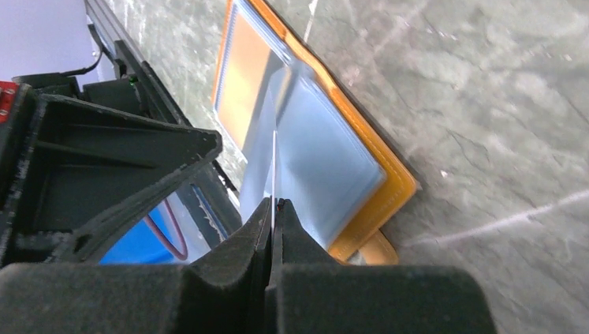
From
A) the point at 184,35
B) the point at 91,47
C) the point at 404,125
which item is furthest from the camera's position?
the point at 91,47

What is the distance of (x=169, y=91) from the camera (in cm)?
36.3

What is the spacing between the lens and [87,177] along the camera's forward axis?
0.494ft

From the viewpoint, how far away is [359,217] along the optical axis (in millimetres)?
163

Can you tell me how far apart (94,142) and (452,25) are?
0.158 m

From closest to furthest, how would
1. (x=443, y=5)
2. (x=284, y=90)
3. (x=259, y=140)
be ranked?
(x=443, y=5), (x=284, y=90), (x=259, y=140)

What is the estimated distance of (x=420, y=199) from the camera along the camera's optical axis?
5.63 inches

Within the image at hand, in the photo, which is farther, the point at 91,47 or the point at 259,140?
the point at 91,47

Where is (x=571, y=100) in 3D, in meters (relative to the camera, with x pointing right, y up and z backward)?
(0.075, 0.018, -0.093)

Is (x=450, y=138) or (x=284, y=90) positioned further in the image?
(x=284, y=90)

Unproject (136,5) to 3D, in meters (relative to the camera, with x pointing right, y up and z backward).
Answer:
(-0.175, 0.179, -0.371)

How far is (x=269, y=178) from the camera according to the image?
0.199 meters

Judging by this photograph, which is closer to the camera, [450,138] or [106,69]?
[450,138]

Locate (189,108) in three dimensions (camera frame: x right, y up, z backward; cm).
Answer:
(-10.1, 5.6, -32.8)

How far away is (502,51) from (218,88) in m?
0.182

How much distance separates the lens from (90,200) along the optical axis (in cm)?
14.6

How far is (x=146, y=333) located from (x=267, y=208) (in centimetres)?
9.8

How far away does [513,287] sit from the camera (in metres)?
0.122

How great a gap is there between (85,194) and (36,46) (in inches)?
23.55

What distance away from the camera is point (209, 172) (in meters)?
0.332

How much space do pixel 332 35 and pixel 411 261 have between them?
0.358 ft

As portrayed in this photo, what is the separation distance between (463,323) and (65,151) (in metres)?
0.160

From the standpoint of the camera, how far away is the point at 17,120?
13.1cm
